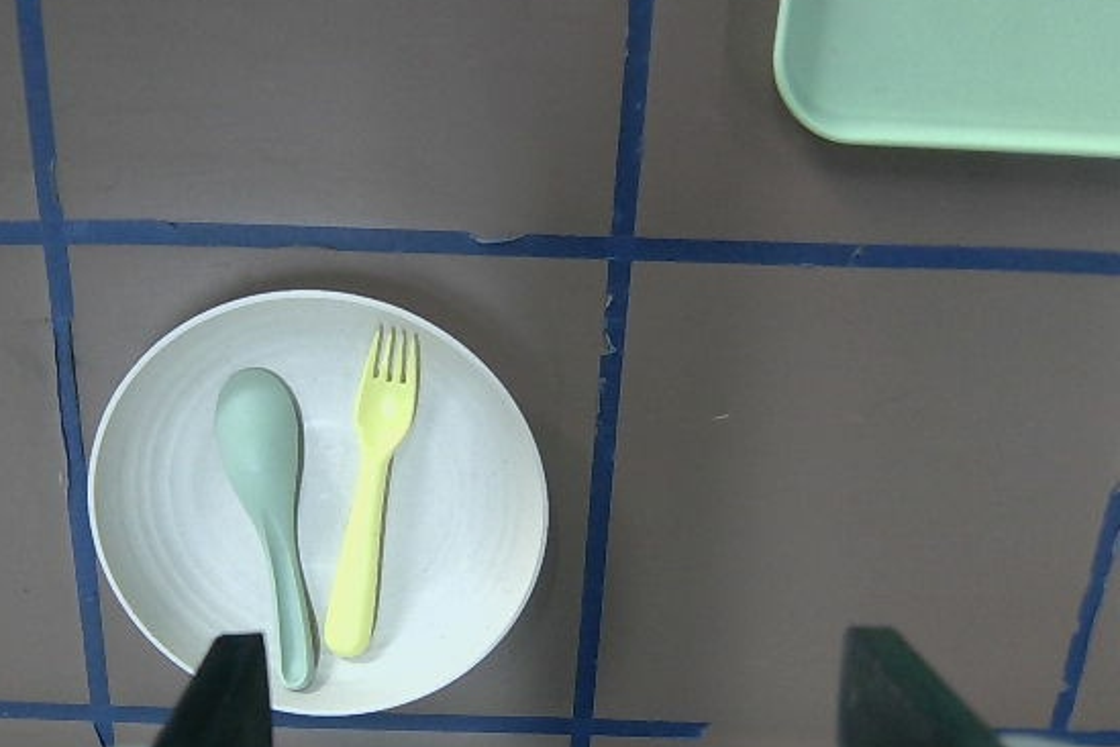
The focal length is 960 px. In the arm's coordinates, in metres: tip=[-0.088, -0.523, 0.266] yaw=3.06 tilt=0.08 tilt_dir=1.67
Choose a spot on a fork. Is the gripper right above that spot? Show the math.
Fork: at (360, 529)
Spot straight below the gripper: (514, 338)
Offset right in the image ≈ -0.070 m
Offset up in the image ≈ -0.084 m
Image right, in the arm's axes = (cos(yaw), sin(yaw)) = (cos(3.06), sin(3.06)) = (-0.997, 0.082)
Image up, in the arm's axes = (-sin(yaw), cos(yaw)) = (-0.082, -0.997)
Move = offset right · image right + offset up · image up = -0.070 · (-0.997, 0.082) + (-0.084) · (-0.082, -0.997) = (0.077, 0.078) m
Target = tip + move = (-0.088, -0.523) + (0.077, 0.078) = (-0.011, -0.445) m
Length of the move = √(0.077² + 0.078²) = 0.110 m
Lined up (within 0.02 m)? 0.110 ≥ 0.02, so no
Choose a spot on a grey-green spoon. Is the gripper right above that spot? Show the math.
Grey-green spoon: at (264, 450)
Spot straight below the gripper: (514, 338)
Offset right in the image ≈ -0.109 m
Offset up in the image ≈ -0.044 m
Image right, in the arm's axes = (cos(yaw), sin(yaw)) = (cos(3.06), sin(3.06)) = (-0.997, 0.082)
Image up, in the arm's axes = (-sin(yaw), cos(yaw)) = (-0.082, -0.997)
Move = offset right · image right + offset up · image up = -0.109 · (-0.997, 0.082) + (-0.044) · (-0.082, -0.997) = (0.112, 0.035) m
Target = tip + move = (-0.088, -0.523) + (0.112, 0.035) = (0.024, -0.488) m
Length of the move = √(0.112² + 0.035²) = 0.117 m
Lined up (within 0.02 m)? 0.117 ≥ 0.02, so no
